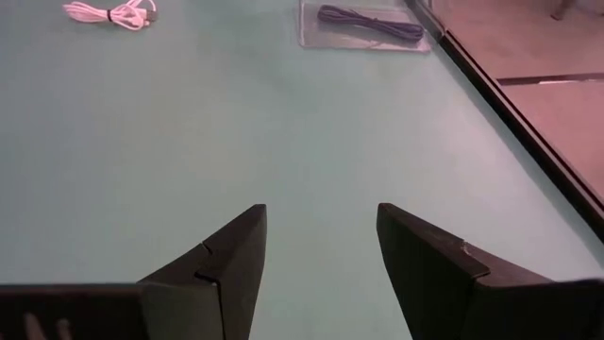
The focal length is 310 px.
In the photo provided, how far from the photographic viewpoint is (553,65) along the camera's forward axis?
6.520 ft

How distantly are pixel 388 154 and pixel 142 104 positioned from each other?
27.3 centimetres

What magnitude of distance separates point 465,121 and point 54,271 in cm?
43.0

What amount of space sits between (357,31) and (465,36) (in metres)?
2.084

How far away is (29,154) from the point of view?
11.22 inches

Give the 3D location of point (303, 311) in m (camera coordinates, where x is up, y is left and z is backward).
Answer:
(-0.107, -0.003, -0.228)

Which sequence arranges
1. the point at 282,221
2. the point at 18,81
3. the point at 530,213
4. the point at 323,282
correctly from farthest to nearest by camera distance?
the point at 18,81 → the point at 530,213 → the point at 282,221 → the point at 323,282

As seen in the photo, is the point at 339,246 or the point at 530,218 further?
the point at 530,218

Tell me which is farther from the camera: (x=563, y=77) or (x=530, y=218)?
(x=563, y=77)

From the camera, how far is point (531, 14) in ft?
7.877

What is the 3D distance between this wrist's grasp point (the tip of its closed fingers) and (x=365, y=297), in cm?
15.9

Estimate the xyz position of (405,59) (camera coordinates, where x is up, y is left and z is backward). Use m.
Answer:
(0.153, -0.150, -0.436)

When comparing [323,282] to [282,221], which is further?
[282,221]

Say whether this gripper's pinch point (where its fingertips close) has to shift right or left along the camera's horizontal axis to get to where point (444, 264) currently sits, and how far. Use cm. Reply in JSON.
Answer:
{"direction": "right", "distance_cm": 2.2}

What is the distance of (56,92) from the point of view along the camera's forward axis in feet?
1.102

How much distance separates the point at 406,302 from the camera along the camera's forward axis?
0.288 ft

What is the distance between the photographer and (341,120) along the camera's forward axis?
0.350 m

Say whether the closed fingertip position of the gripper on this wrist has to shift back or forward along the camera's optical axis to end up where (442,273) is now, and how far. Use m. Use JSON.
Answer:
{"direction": "back", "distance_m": 0.039}

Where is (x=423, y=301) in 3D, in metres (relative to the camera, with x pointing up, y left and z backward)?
(-0.035, -0.032, -0.078)

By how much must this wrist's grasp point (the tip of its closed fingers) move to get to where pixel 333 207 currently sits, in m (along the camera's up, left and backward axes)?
(-0.018, -0.020, -0.174)

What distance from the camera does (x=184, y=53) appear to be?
0.397m

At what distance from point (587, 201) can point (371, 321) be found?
25.4cm

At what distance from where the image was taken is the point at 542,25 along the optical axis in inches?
90.78

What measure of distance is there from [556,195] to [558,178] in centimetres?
2.0

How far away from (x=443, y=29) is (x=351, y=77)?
170 mm

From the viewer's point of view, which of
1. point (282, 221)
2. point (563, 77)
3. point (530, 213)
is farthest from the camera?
point (563, 77)

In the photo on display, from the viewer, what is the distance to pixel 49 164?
0.280 m
